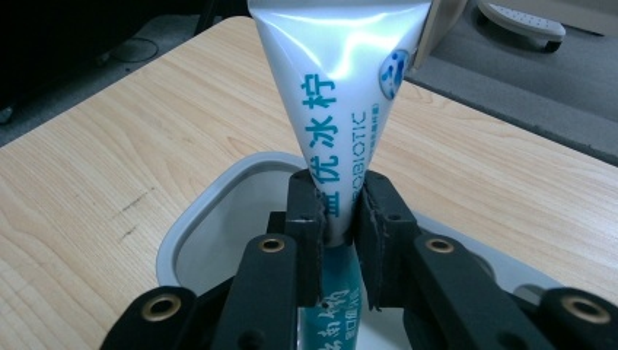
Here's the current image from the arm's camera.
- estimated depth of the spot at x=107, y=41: 124.9 cm.
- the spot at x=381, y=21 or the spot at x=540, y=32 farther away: The spot at x=540, y=32.
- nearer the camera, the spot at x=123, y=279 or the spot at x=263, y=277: The spot at x=263, y=277.
